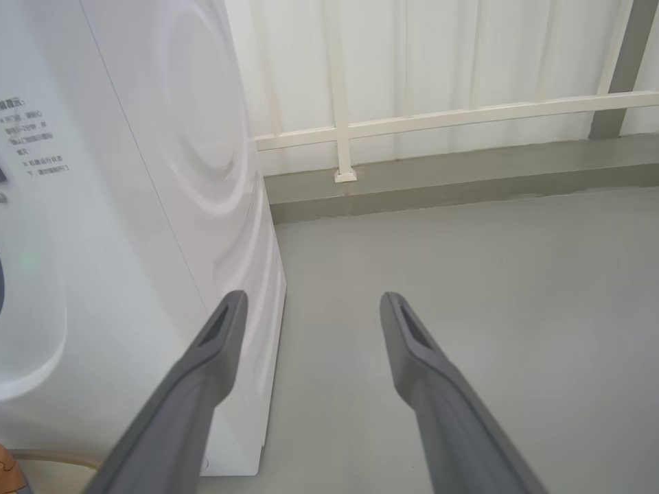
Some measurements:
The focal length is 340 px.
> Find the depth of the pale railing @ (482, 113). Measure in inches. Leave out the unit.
42.3
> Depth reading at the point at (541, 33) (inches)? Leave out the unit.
39.1
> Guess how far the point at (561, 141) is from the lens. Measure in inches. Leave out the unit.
48.7
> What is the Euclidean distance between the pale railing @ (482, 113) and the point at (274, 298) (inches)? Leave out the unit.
34.1
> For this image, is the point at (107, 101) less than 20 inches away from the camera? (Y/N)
Y
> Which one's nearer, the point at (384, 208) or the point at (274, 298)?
point at (274, 298)
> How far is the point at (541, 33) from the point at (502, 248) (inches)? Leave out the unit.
24.6
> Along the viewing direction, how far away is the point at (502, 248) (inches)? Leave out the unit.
34.0
